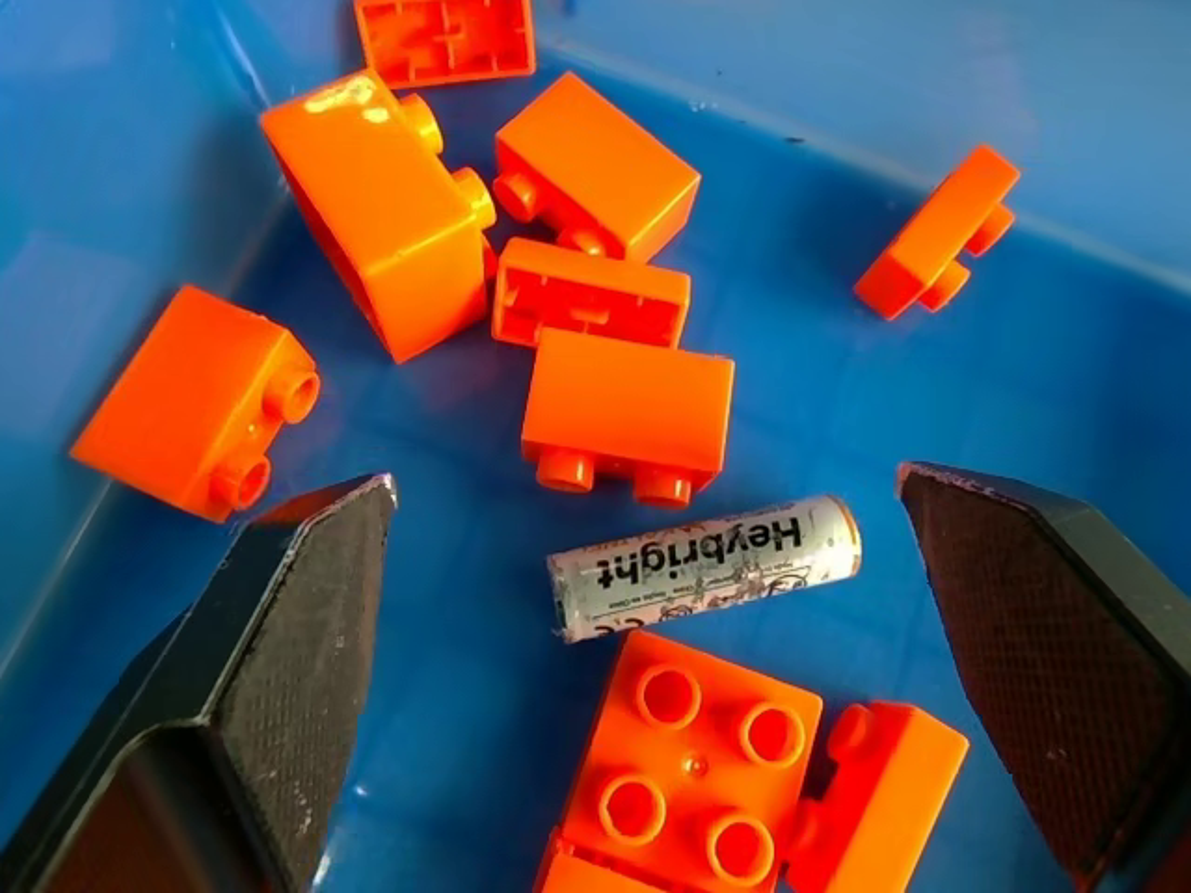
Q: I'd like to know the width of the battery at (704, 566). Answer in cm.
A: 1.3cm
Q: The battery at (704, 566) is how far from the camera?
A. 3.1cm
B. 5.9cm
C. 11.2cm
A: C.
